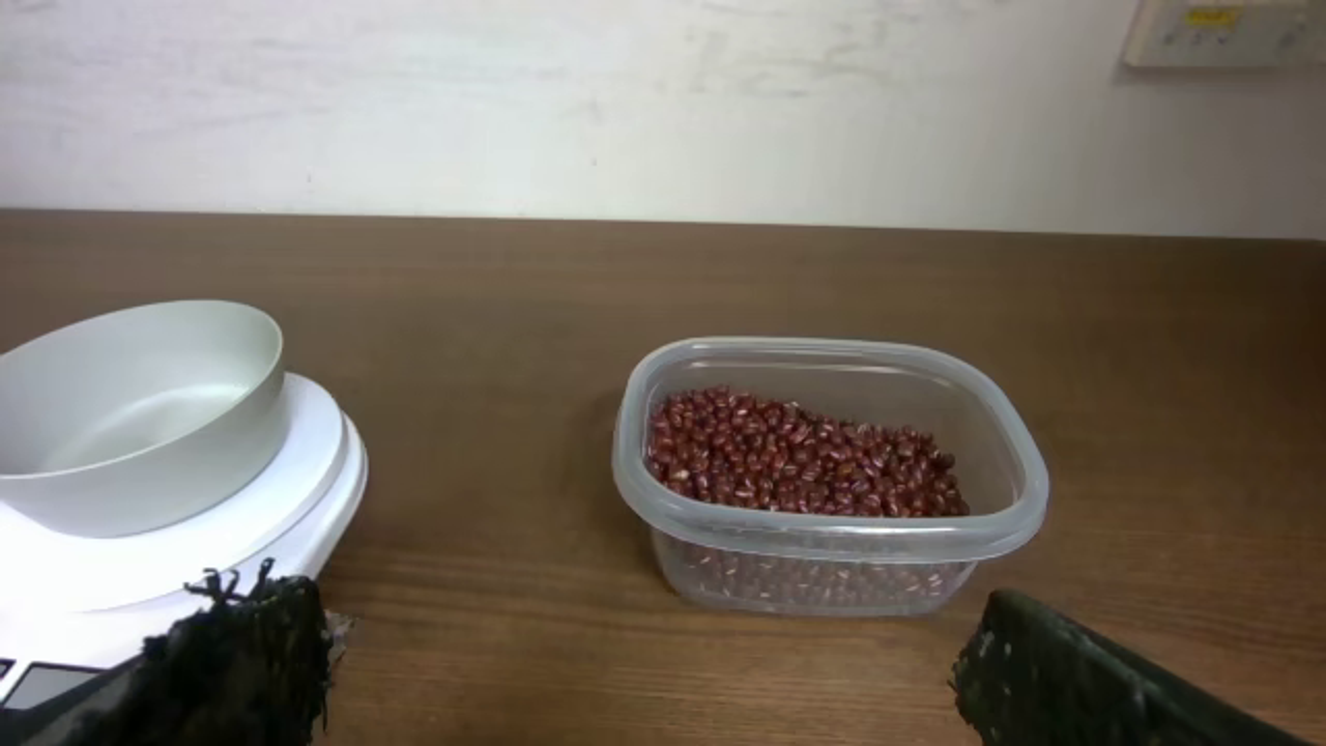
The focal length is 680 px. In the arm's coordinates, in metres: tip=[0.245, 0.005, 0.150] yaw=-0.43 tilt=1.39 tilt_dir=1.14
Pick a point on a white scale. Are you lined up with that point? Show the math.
White scale: pixel (94, 597)
Spot straight below the gripper: below the image
Error right in the image ≈ -0.212 m
Error up in the image ≈ 0.096 m
Image right, in the arm's axes = (cos(yaw), sin(yaw)) = (cos(-0.43), sin(-0.43)) = (0.909, -0.417)
Image up, in the arm's axes = (-sin(yaw), cos(yaw)) = (0.417, 0.909)
Move = error right · image right + error up · image up = -0.212 · (0.909, -0.417) + 0.096 · (0.417, 0.909) = (-0.153, 0.176) m
Goal = tip + move = (0.245, 0.005) + (-0.153, 0.176) = (0.092, 0.181) m
Length of the move = √((-0.153)² + 0.176²) = 0.233 m
Lined up (within 0.02 m)? 0.233 ≥ 0.02, so no
